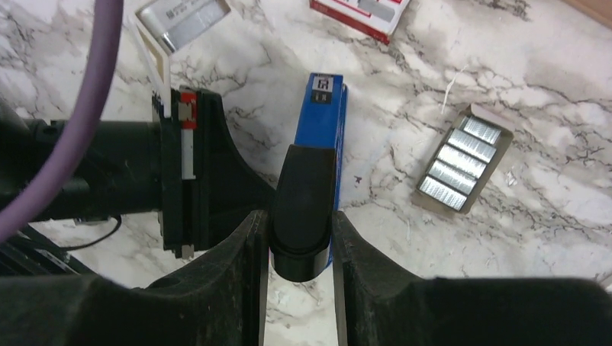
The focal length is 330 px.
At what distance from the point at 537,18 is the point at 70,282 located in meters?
0.302

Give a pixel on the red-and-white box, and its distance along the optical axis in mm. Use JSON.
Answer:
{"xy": [361, 10], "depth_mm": 236}

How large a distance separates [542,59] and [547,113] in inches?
1.53

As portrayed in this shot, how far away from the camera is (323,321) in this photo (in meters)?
0.280

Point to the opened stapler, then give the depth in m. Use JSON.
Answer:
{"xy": [323, 116], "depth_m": 0.182}

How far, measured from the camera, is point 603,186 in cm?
23.7

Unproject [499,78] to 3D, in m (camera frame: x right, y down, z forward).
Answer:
(0.143, -0.070, 0.241)

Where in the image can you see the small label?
(322, 90)

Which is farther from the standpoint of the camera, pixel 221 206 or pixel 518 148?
pixel 518 148

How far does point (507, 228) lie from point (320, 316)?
0.166 meters

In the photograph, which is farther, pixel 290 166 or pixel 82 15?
pixel 82 15

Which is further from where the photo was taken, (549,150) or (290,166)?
(549,150)

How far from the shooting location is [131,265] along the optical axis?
302mm

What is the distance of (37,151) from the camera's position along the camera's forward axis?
0.495 ft

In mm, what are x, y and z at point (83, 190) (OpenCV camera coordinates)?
(-115, 9, 171)

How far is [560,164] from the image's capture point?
240 mm

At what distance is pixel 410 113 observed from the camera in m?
0.253

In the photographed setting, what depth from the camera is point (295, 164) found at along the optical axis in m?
0.144

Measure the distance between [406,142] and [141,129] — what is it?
184 mm

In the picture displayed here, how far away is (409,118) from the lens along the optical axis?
0.253 metres
